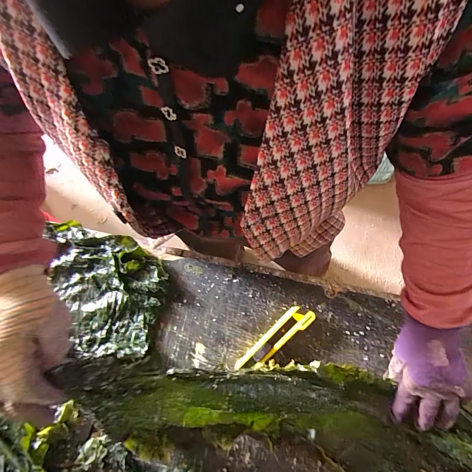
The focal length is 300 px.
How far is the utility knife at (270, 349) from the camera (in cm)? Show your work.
Edge pixels: (234, 369), (301, 308)
Actual span across the view ≈ 14.4 cm
Span in pixels = sqrt((301 - 234)^2 + (369 - 308)^2) = 91 px
Depth = focal length * actual span / span in pixels = 300 * 14.4 / 91 = 47.5 cm
